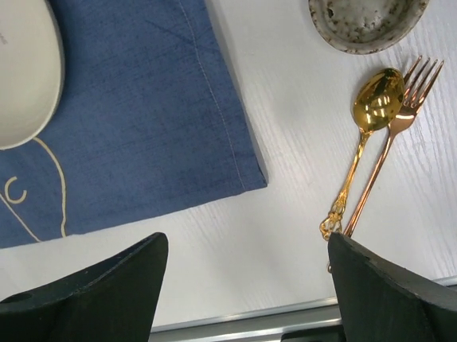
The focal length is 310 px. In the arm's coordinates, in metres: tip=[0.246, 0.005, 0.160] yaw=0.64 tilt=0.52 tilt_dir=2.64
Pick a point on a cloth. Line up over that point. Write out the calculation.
Cloth: pixel (146, 139)
Going straight down, the gripper lands at: (287, 154)
Gap right in the picture ≈ -0.138 m
Gap up in the picture ≈ 0.006 m
Picture right, in the arm's axes = (cos(yaw), sin(yaw)) = (cos(0.64), sin(0.64)) = (0.802, 0.597)
Picture up, in the arm's axes = (-sin(yaw), cos(yaw)) = (-0.597, 0.802)
Move = gap right * picture right + gap up * picture up = -0.138 * (0.802, 0.597) + 0.006 * (-0.597, 0.802) = (-0.114, -0.078) m
Target = tip + move = (0.246, 0.005) + (-0.114, -0.078) = (0.132, -0.073) m
Length of the move = sqrt((-0.114)^2 + (-0.078)^2) = 0.138 m
Lined up before the move (within 0.02 m)? 0.138 >= 0.02, so no
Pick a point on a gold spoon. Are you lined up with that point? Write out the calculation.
Gold spoon: pixel (379, 99)
Going straight down, the gripper lands at: (287, 154)
Gap right in the picture ≈ 0.068 m
Gap up in the picture ≈ 0.053 m
Picture right, in the arm's axes = (cos(yaw), sin(yaw)) = (cos(0.64), sin(0.64)) = (0.802, 0.597)
Picture up, in the arm's axes = (-sin(yaw), cos(yaw)) = (-0.597, 0.802)
Move = gap right * picture right + gap up * picture up = 0.068 * (0.802, 0.597) + 0.053 * (-0.597, 0.802) = (0.023, 0.083) m
Target = tip + move = (0.246, 0.005) + (0.023, 0.083) = (0.269, 0.088) m
Length of the move = sqrt(0.023^2 + 0.083^2) = 0.086 m
Lined up (within 0.02 m)? 0.086 >= 0.02, so no
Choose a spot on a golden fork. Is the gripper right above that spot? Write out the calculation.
Golden fork: pixel (415, 97)
Going straight down, the gripper lands at: (287, 154)
Gap right in the picture ≈ 0.096 m
Gap up in the picture ≈ 0.054 m
Picture right, in the arm's axes = (cos(yaw), sin(yaw)) = (cos(0.64), sin(0.64)) = (0.802, 0.597)
Picture up, in the arm's axes = (-sin(yaw), cos(yaw)) = (-0.597, 0.802)
Move = gap right * picture right + gap up * picture up = 0.096 * (0.802, 0.597) + 0.054 * (-0.597, 0.802) = (0.045, 0.101) m
Target = tip + move = (0.246, 0.005) + (0.045, 0.101) = (0.291, 0.106) m
Length of the move = sqrt(0.045^2 + 0.101^2) = 0.111 m
Lined up (within 0.02 m)? 0.111 >= 0.02, so no
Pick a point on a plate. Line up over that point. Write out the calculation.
Plate: pixel (30, 45)
Going straight down, the gripper lands at: (287, 154)
Gap right in the picture ≈ -0.243 m
Gap up in the picture ≈ 0.089 m
Picture right, in the arm's axes = (cos(yaw), sin(yaw)) = (cos(0.64), sin(0.64)) = (0.802, 0.597)
Picture up, in the arm's axes = (-sin(yaw), cos(yaw)) = (-0.597, 0.802)
Move = gap right * picture right + gap up * picture up = -0.243 * (0.802, 0.597) + 0.089 * (-0.597, 0.802) = (-0.248, -0.074) m
Target = tip + move = (0.246, 0.005) + (-0.248, -0.074) = (-0.002, -0.069) m
Length of the move = sqrt((-0.248)^2 + (-0.074)^2) = 0.259 m
Lined up before the move (within 0.02 m)? 0.259 >= 0.02, so no
